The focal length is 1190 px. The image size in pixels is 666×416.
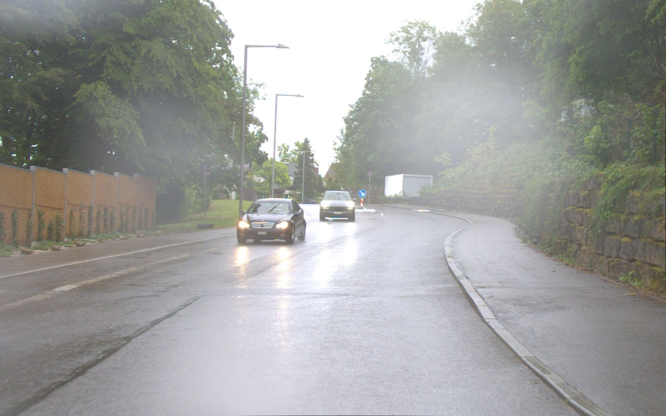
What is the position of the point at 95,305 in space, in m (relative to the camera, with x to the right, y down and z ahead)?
(-3.15, 1.35, 15.94)

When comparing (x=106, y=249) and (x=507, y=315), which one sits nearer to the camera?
(x=507, y=315)

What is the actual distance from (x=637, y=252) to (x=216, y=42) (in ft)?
73.7

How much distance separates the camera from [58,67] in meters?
38.2

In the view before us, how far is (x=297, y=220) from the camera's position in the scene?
36.6m

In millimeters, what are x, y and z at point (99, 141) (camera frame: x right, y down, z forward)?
(-7884, -2094, 40430)

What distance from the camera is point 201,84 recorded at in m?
38.7

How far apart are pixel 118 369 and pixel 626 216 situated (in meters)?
12.3

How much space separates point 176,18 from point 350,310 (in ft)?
80.8

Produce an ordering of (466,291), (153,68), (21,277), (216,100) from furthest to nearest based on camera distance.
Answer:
1. (216,100)
2. (153,68)
3. (21,277)
4. (466,291)

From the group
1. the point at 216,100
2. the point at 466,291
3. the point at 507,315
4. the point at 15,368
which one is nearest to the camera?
the point at 15,368

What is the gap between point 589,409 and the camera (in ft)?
26.8

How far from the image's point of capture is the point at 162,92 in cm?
3744

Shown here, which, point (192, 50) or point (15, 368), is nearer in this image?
point (15, 368)

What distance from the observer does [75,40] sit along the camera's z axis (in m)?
41.0

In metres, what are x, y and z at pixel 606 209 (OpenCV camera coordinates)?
(5.24, 0.10, 22.58)

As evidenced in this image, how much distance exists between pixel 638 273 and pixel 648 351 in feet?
26.3

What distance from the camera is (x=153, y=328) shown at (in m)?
13.4

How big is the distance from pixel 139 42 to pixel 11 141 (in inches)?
363

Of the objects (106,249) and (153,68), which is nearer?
(106,249)

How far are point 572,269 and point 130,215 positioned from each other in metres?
17.3

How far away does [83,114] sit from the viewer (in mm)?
41104

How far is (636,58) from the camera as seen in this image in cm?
5578
